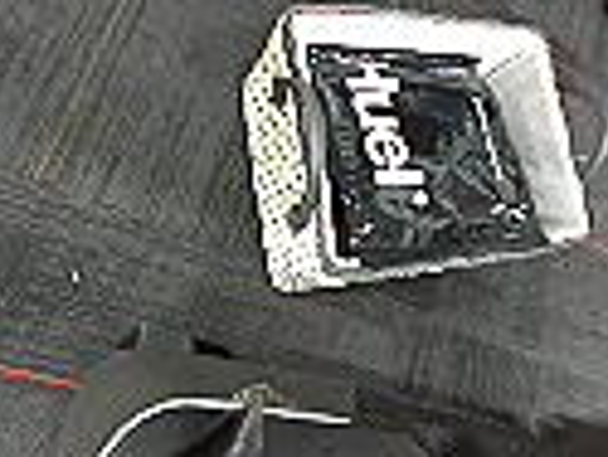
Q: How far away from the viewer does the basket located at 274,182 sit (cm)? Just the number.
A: 51.7
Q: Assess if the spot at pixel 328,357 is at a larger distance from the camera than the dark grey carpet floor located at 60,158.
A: yes
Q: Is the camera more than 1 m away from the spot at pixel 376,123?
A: no
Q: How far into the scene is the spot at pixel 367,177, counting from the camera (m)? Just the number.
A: 0.449
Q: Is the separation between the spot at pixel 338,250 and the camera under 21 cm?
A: no
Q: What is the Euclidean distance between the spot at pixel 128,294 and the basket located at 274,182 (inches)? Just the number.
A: 8.3
